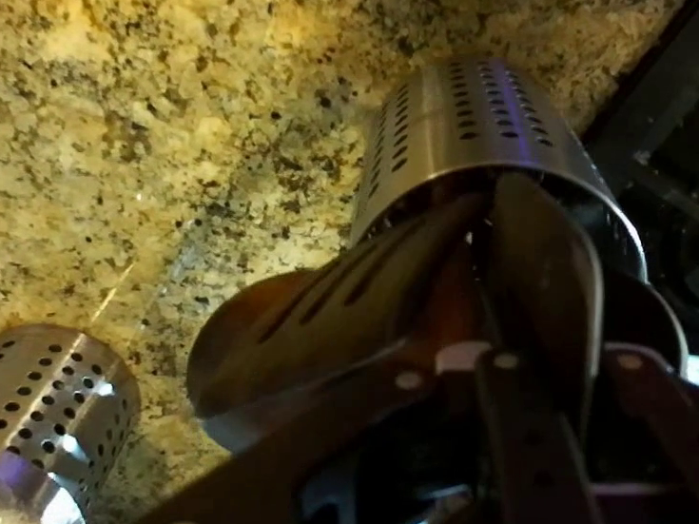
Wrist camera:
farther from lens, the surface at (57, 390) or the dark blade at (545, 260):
surface at (57, 390)
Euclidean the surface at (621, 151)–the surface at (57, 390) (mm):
380
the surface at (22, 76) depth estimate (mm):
431
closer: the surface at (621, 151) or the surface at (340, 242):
surface at (621, 151)
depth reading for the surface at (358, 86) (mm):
418
